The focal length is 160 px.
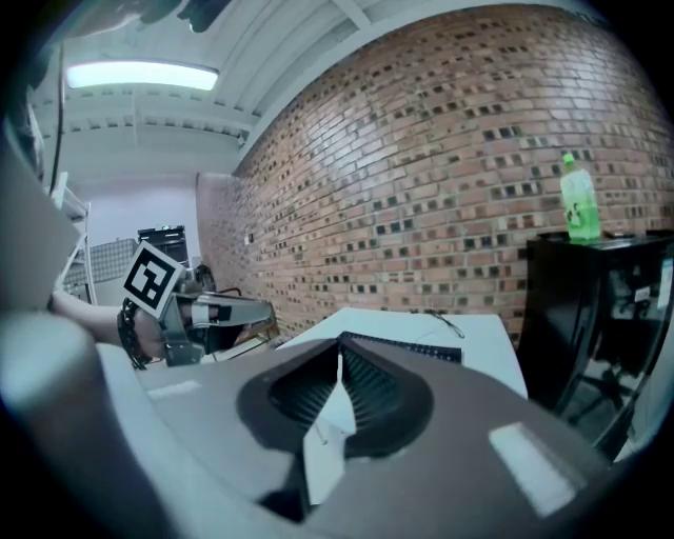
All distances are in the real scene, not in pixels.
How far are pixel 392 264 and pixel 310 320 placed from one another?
2.702 feet

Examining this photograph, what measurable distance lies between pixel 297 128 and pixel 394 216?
3.379 feet

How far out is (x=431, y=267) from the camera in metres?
0.64

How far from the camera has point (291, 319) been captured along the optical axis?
1411 mm

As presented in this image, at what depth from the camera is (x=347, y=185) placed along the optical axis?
82.0 cm

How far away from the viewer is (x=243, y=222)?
1775 millimetres

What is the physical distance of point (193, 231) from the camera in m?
4.18

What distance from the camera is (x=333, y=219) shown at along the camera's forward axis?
0.92 m

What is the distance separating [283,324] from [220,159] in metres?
2.20

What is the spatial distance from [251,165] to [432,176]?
1.83 metres

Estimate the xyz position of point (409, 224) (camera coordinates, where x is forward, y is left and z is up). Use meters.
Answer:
(0.664, -0.311, 0.177)

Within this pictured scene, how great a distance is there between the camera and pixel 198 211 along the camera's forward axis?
13.505 feet

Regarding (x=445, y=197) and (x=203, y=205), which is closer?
(x=445, y=197)

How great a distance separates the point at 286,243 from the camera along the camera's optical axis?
1.25 m

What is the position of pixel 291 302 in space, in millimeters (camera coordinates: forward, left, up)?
(1355, 428, -340)

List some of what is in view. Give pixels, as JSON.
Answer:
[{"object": "keyboard", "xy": [405, 348]}]

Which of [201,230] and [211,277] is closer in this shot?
[211,277]

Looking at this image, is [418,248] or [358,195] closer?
[418,248]
